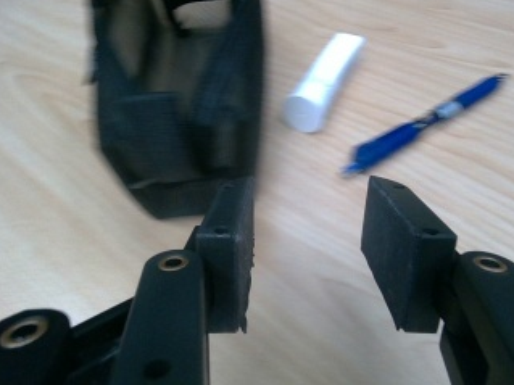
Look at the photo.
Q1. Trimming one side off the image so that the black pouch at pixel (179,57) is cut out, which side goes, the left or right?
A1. left

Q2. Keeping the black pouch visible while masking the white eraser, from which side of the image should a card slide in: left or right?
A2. right

